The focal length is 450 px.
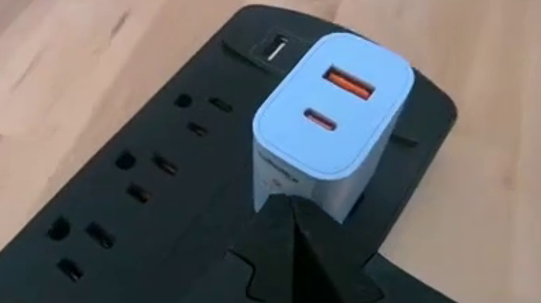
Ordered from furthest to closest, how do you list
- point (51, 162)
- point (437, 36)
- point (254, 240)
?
point (437, 36)
point (51, 162)
point (254, 240)

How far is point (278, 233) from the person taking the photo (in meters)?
0.083

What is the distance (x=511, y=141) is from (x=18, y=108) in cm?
21.7

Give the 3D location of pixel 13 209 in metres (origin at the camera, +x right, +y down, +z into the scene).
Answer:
(-0.104, 0.023, 0.174)

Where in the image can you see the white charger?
[332, 118]

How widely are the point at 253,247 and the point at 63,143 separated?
0.144 meters

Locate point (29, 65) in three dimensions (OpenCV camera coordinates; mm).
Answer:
(-119, -43, 213)

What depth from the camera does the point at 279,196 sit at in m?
0.106

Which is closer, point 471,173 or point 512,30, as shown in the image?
point 471,173

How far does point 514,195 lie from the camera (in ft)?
0.575

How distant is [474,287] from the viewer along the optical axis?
0.158m

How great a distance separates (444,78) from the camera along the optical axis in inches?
8.03

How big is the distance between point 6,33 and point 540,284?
26.4cm

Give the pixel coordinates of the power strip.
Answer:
(122,221)

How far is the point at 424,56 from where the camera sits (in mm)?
211

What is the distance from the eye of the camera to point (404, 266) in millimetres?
162

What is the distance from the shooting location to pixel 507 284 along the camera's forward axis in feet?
0.519

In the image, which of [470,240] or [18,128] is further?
[18,128]
